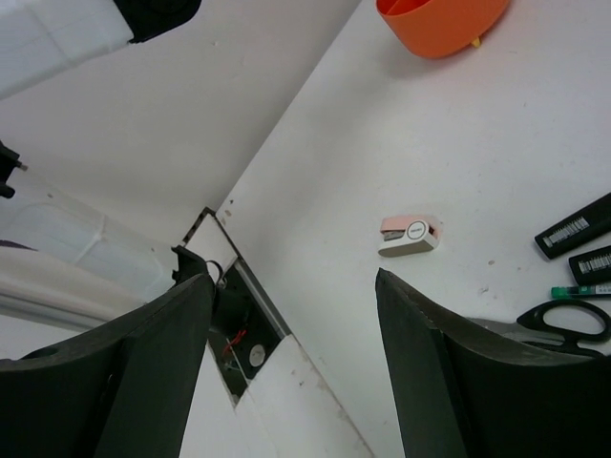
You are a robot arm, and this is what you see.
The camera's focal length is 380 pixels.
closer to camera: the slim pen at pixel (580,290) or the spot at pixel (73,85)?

slim pen at pixel (580,290)

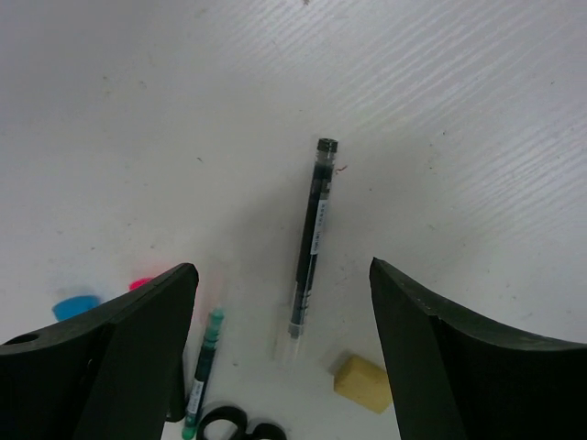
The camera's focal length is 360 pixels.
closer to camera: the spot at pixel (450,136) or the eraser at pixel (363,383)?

spot at pixel (450,136)

